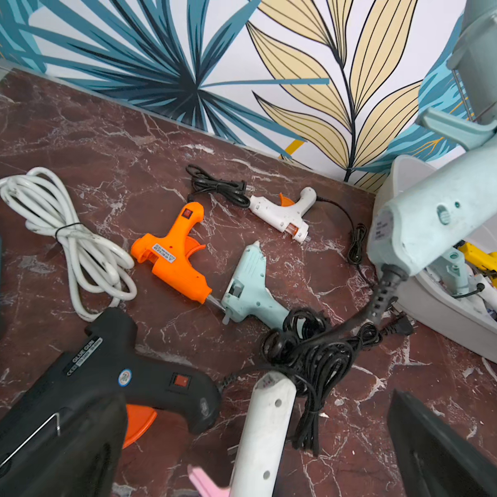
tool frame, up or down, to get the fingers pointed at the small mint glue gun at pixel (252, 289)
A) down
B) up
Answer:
A) down
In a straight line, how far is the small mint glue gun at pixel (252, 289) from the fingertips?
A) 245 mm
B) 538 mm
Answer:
A) 245 mm
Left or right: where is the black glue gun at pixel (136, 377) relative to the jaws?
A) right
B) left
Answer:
B) left
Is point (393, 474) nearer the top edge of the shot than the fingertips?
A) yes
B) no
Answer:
B) no
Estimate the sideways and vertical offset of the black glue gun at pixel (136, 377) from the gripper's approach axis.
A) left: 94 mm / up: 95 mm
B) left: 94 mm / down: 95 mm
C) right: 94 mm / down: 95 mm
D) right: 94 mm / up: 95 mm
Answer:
B) left: 94 mm / down: 95 mm
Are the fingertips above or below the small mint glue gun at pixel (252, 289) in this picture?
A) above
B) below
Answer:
B) below
